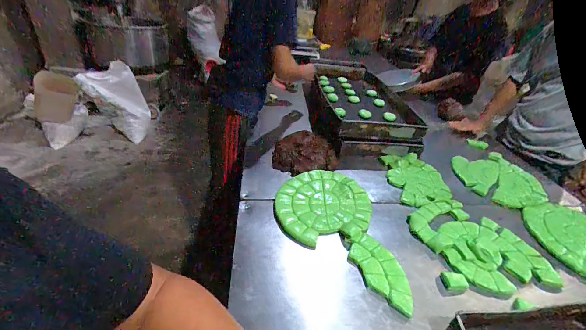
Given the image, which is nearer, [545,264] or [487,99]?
[545,264]

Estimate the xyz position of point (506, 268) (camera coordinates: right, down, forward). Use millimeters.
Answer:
(553, 267, 722)

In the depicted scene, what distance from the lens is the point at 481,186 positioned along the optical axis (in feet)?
3.328

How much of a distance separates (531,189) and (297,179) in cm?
85.8

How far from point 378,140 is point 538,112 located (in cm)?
81.1

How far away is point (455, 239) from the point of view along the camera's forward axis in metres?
0.767

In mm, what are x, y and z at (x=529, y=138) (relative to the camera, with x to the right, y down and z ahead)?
(1113, -123, 1312)

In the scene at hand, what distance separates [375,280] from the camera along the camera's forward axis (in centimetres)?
64.6

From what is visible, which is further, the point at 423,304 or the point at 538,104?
the point at 538,104

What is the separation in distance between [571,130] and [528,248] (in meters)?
0.769

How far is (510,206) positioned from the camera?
0.951 metres

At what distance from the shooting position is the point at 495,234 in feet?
2.687

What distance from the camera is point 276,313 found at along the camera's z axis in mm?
583

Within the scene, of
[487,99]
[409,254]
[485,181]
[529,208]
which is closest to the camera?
[409,254]

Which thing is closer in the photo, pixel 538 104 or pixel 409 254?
pixel 409 254

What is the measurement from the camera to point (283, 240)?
0.728 metres

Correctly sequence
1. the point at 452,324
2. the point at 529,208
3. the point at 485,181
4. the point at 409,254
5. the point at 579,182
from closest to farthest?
the point at 452,324 → the point at 409,254 → the point at 529,208 → the point at 485,181 → the point at 579,182

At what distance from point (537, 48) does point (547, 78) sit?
0.459ft

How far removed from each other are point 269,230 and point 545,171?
4.390ft

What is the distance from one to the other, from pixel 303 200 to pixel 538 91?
1246mm

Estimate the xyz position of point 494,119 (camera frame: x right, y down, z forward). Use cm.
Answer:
(100.8, -22.9, 139.2)

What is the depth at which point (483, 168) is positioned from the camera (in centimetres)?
111.3

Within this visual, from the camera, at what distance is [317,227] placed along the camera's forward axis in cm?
76.2
